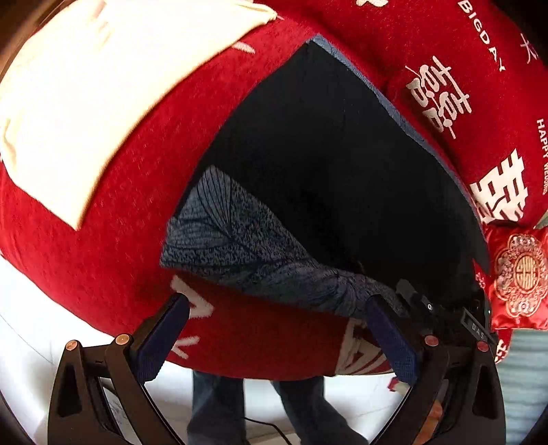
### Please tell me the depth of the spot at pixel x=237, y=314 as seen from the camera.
Around 5.6 inches.

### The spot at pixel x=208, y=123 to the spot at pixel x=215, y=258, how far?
Approximately 3.7 inches.

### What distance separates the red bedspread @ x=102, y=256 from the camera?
4.2 inches or so.

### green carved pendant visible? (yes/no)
no

